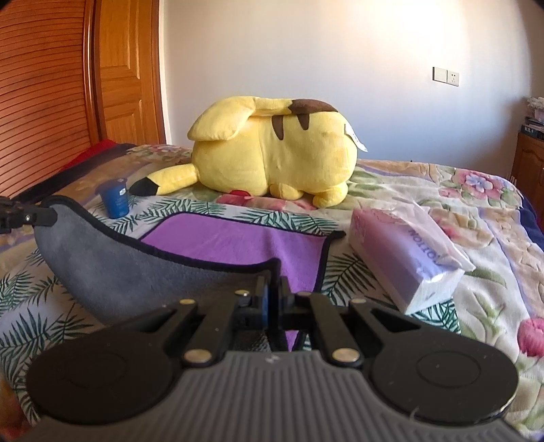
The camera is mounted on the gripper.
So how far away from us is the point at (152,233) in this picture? 38 cm.
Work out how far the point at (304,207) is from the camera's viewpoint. 53 cm.
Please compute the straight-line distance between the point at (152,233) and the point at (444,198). 66 cm.
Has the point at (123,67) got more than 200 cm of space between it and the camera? Nope.
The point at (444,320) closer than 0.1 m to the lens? Nope.
